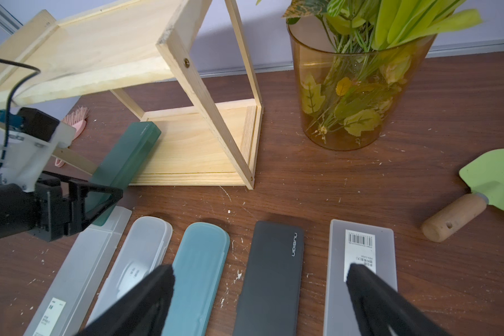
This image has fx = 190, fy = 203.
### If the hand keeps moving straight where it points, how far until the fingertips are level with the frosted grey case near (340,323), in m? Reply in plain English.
The axial distance from the jaws to the frosted grey case near (340,323) is 0.049 m.

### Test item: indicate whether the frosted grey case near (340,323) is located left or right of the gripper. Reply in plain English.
To center on the frosted grey case near (340,323), the arm must translate right.

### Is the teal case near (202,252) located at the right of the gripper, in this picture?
No

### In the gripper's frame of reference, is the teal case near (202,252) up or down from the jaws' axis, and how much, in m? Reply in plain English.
The up/down offset of the teal case near (202,252) from the tool axis, in the tool frame, is 0.145 m down.

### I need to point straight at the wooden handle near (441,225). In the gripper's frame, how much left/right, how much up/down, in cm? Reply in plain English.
To line the gripper up with the wooden handle near (441,225) in its own frame, it should move 21.0 cm right and 5.9 cm down.

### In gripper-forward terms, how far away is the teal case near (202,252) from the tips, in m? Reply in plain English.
The along-axis distance from the fingertips to the teal case near (202,252) works out to 0.138 m.

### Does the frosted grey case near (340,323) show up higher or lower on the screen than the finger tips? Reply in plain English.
In the photo, the frosted grey case near (340,323) appears lower than the finger tips.

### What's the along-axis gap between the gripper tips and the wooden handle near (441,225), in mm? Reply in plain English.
The forward distance from the fingertips along the tool axis to the wooden handle near (441,225) is 99 mm.

